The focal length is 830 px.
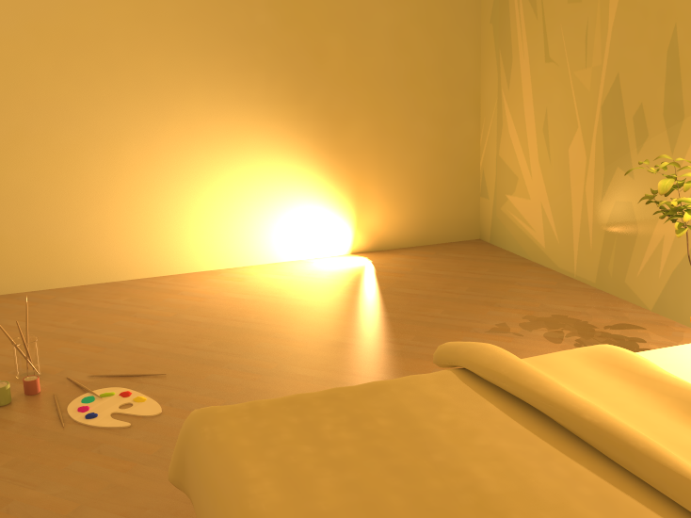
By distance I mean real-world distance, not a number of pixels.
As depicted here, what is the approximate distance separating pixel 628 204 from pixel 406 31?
172 centimetres

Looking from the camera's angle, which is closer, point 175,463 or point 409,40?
point 175,463

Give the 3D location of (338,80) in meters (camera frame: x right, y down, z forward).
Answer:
(-0.04, -1.04, 4.87)

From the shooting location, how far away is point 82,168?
4479 millimetres

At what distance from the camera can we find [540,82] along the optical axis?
15.0ft

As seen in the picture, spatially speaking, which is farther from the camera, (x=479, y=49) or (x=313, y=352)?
(x=479, y=49)

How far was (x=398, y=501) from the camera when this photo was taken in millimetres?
1605

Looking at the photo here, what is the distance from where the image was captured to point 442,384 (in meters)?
2.13

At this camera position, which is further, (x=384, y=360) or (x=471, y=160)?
(x=471, y=160)

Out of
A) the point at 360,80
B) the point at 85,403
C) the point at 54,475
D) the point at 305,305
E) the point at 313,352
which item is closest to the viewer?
the point at 54,475

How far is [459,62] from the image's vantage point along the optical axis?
5.10m

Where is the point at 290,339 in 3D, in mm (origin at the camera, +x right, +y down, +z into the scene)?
(-245, 356, 3704)

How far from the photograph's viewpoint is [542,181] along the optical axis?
4.67 meters

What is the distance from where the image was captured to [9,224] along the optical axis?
4419mm

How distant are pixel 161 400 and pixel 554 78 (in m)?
2.69

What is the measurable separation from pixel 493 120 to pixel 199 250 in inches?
76.2

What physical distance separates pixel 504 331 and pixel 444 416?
73.1 inches

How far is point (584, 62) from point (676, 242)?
1043 mm

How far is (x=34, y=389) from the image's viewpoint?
3.16 metres

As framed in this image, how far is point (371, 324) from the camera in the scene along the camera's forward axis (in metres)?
3.87

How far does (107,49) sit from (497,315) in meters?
2.45

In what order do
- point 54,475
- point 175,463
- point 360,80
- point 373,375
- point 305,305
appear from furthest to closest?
point 360,80 > point 305,305 > point 373,375 > point 54,475 > point 175,463

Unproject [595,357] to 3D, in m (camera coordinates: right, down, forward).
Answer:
(0.66, 0.26, 2.26)
